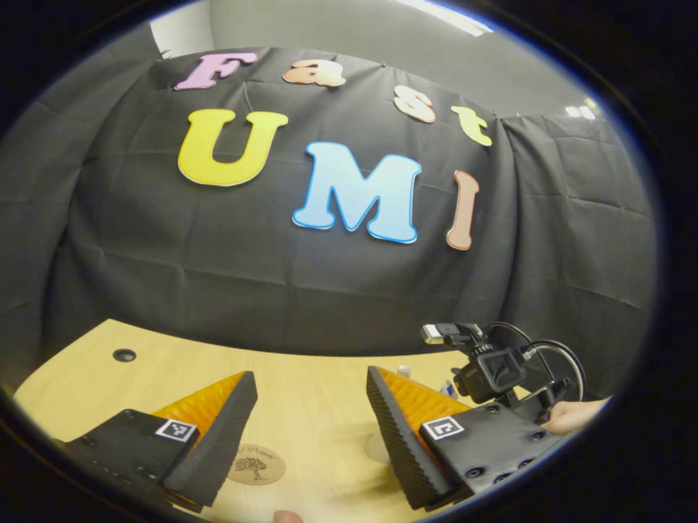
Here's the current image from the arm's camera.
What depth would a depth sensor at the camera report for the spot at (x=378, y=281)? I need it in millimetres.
Looking through the camera, the spot at (x=378, y=281) is about 780 millimeters away.

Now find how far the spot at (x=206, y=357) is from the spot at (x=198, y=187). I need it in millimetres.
The spot at (x=198, y=187) and the spot at (x=206, y=357) sit about 568 millimeters from each other.

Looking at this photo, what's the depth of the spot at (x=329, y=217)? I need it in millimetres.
From where the picture was taken, the spot at (x=329, y=217) is about 722 millimeters away.

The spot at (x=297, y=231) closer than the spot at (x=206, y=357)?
no

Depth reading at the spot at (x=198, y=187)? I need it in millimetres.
From the viewpoint of this photo, the spot at (x=198, y=187) is 575 millimeters away.

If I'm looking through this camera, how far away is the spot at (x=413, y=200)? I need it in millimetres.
The image puts the spot at (x=413, y=200) at a depth of 794 millimeters.

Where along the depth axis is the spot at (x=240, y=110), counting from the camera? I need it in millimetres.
The spot at (x=240, y=110) has a depth from the camera of 583 millimeters.

